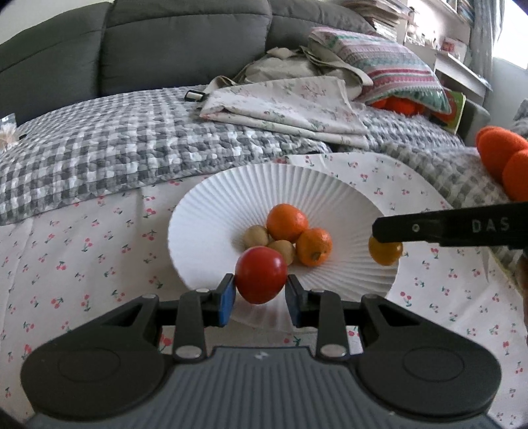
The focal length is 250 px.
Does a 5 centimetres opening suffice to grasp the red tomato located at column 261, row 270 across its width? Yes
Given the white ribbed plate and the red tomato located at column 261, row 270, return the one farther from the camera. The white ribbed plate
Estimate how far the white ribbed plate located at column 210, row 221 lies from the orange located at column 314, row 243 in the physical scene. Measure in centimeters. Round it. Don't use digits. Ten centimetres
